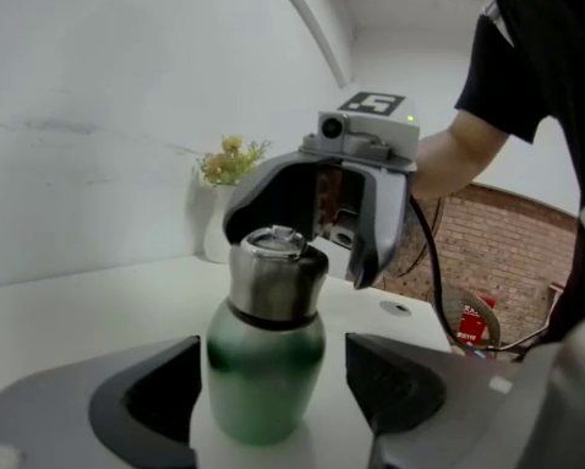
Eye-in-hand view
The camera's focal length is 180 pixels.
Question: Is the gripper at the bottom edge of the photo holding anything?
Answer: No, its jaws are open on either side of the bottle, with visible gaps.

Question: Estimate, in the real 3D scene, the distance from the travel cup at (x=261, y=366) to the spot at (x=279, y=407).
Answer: 0.040 m

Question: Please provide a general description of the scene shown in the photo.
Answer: A green bottle with a metallic top stands on a white table between the jaws of a gripper in the foreground. A second gripper device, with a black-and-white marker on top, is positioned near the top of the bottle, and a person's arm is visible behind it. A white vase of flowers stands near a white wall, and a brick wall can be seen in the background.

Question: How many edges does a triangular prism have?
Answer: Nine edges

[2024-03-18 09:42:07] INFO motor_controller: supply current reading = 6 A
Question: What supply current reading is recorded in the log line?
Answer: 6 A

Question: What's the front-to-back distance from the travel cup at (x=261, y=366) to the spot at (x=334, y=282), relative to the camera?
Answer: 0.361 m

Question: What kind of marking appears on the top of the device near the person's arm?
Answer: A black-and-white square marker pattern

